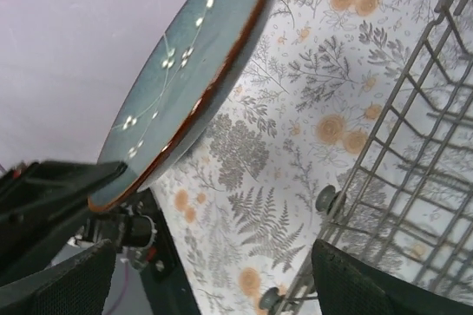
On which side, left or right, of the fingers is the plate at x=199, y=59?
Left
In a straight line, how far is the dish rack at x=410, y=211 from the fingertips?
28.9 centimetres
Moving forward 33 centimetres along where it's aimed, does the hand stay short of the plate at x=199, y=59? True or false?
False
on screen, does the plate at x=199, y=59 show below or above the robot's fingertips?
Above
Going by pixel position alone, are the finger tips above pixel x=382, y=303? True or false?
True
